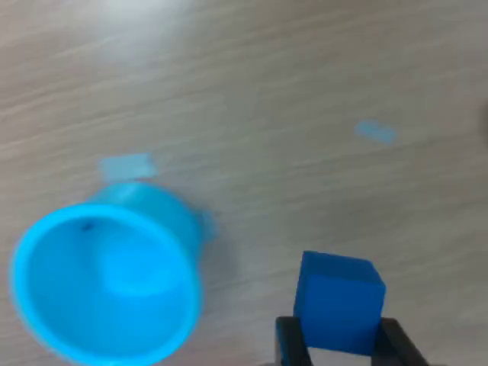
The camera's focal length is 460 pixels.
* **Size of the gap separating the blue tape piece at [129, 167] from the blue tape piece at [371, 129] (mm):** 128
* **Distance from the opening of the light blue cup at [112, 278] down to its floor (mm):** 70
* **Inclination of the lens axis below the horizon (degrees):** 72
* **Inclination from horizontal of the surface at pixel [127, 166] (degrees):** 0
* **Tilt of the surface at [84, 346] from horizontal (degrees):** 90
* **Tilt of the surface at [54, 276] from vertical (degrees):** 7
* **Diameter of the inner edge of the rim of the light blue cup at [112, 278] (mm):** 91
